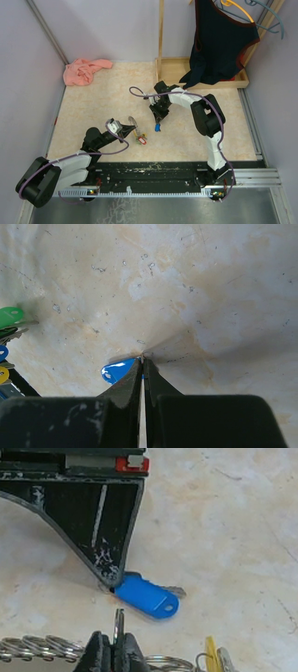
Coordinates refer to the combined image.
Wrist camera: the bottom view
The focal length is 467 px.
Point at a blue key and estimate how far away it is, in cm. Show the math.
Position in the image: (147, 597)
Opposite edges: (119, 585), (178, 607)
Size in the image = sqrt((178 - 119)^2 + (607 - 585)^2) = 63 px
Physical size: about 4.2 cm
Distance from the camera = focal length * physical size / size in the image = 467 * 4.2 / 63 = 31.1 cm
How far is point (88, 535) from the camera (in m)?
0.29
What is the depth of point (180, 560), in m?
0.34
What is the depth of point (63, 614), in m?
0.32
